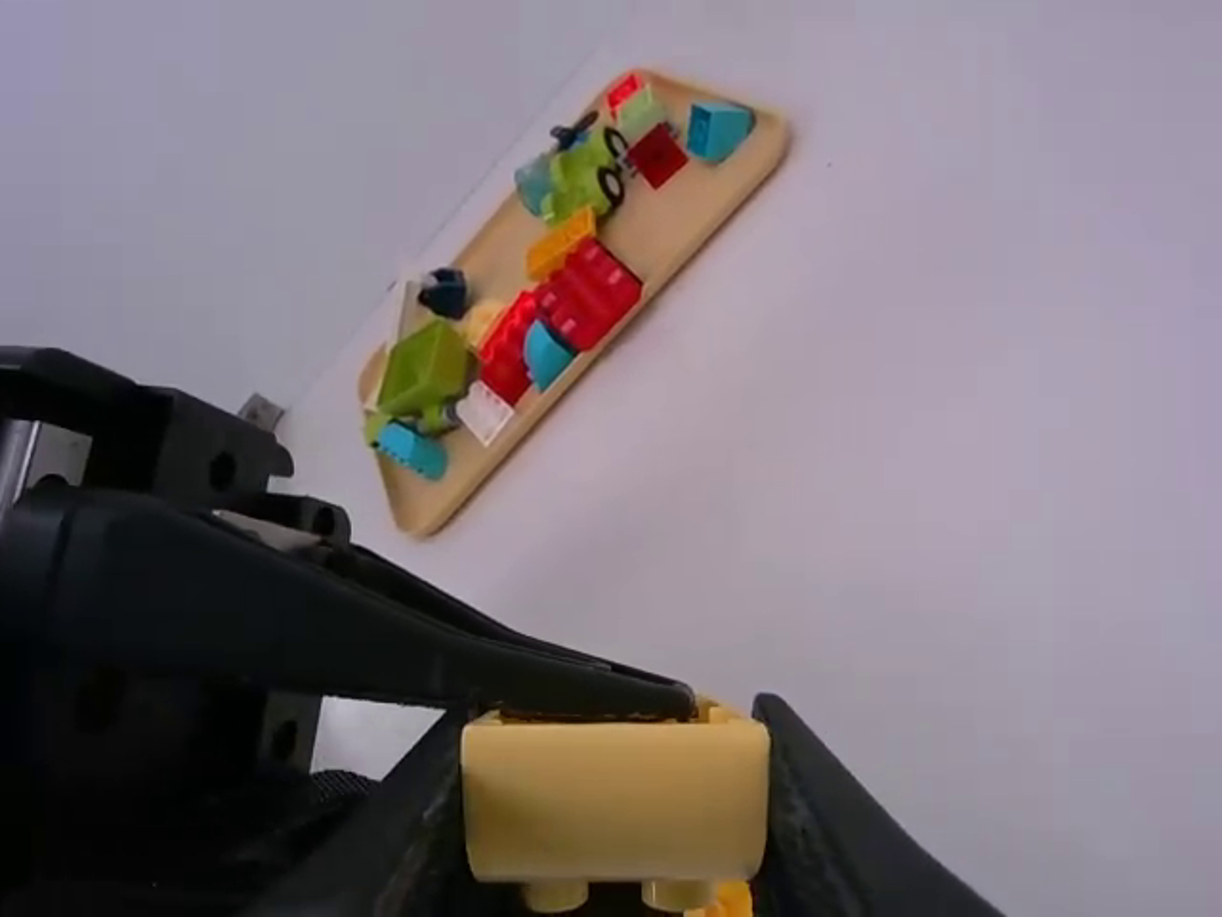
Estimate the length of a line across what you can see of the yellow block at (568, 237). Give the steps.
True span ≈ 6.3 cm
Edge pixels: (527, 271), (594, 217)
Apparent span = √((594 − 527)² + (271 − 217)²) = 86 px
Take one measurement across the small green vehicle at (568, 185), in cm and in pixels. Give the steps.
True span ≈ 9.0 cm
Edge pixels: (542, 217), (617, 130)
Apparent span = √((617 − 542)² + (217 − 130)²) = 115 px
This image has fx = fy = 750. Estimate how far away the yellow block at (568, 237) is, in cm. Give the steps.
Depth = focal length × true span / apparent span = 750 × 6.3 / 86 = 54.9 cm
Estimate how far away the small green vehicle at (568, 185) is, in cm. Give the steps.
Depth = focal length × true span / apparent span = 750 × 9.0 / 115 = 58.7 cm
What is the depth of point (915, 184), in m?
0.389
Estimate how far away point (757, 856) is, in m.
0.078
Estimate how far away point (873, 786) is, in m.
0.268
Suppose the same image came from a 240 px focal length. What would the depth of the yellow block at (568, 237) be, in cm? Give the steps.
Depth = focal length × true span / apparent span = 240 × 6.3 / 86 = 17.6 cm
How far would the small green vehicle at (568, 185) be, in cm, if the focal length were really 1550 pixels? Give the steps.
Depth = focal length × true span / apparent span = 1550 × 9.0 / 115 = 121.3 cm
